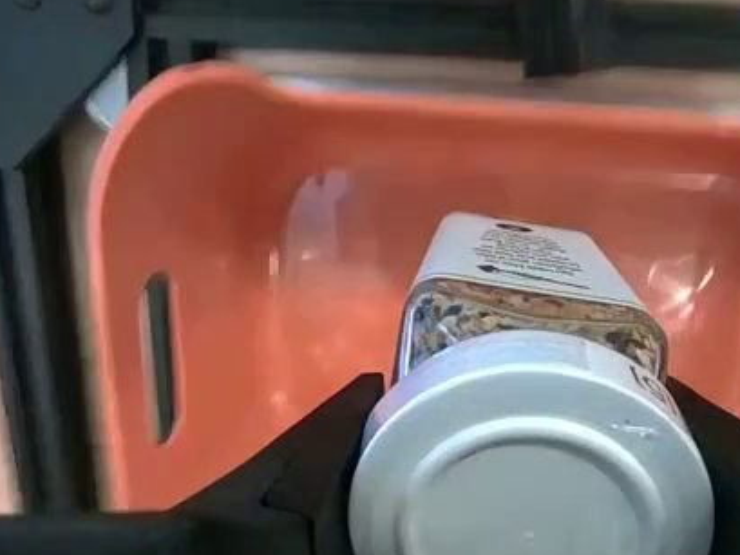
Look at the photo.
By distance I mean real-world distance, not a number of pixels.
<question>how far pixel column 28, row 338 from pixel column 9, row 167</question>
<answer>6.0 centimeters.</answer>
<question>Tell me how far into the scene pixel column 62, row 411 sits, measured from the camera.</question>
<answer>22.6 centimeters.</answer>
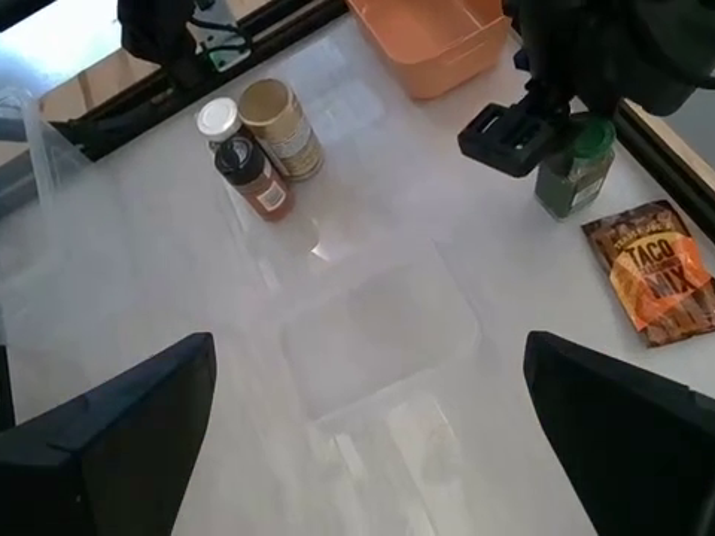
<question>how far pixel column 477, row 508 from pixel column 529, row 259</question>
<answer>22.8 centimeters.</answer>
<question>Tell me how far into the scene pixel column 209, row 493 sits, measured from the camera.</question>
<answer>46.1 centimeters.</answer>
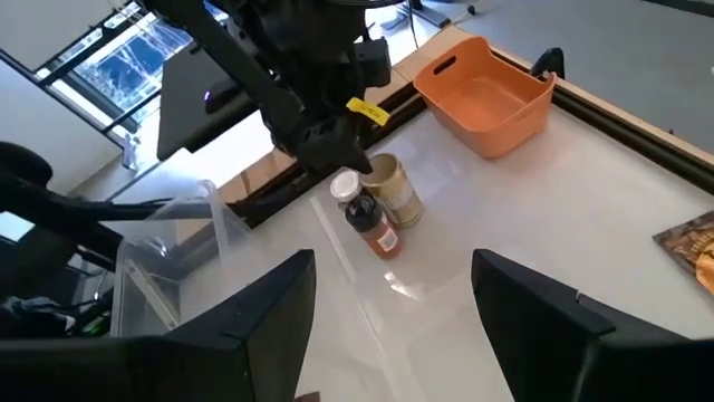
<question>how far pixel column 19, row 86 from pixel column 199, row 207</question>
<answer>293.7 centimeters.</answer>
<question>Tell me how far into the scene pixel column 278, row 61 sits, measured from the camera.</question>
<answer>35.3 centimeters.</answer>
